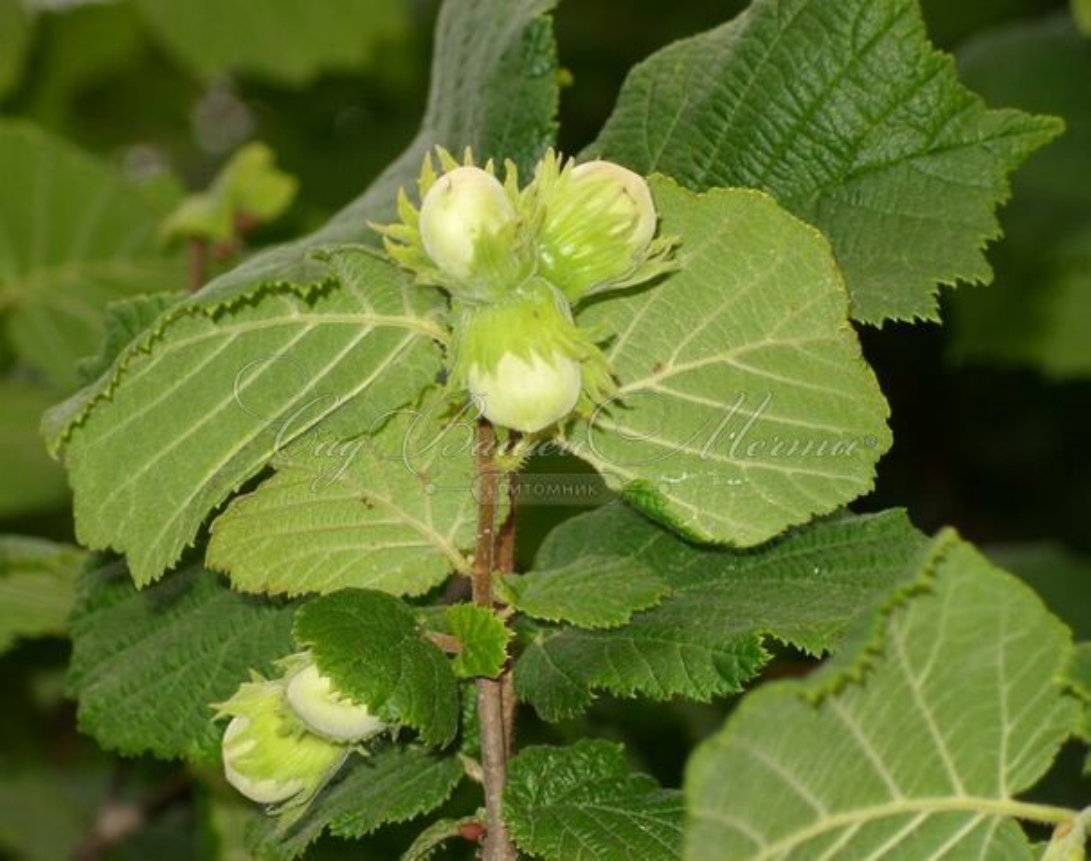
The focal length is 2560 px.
I need the actual distance from the ripening nut located at (x=274, y=748) to the green leaf located at (x=710, y=607), not the on-screen one. Measure in centimetres. No need to be exact.
Answer:
8
Range to the green leaf located at (x=710, y=607), in centimetres? No need to be exact.
Answer:
43
The spot at pixel (x=508, y=29) — depth, in centimetres? No need to be exact.
Answer:
48
Range to the ripening nut located at (x=274, y=748), in centimetres? No need to be exact.
Answer:
41
What's the distance from my viewpoint to the spot at pixel (x=755, y=130), in centimetres? No need to be exact.
Answer:
46
How far from the camera would you say the spot at pixel (x=962, y=119) is, in centimetres? No need to be exact.
Answer:
45
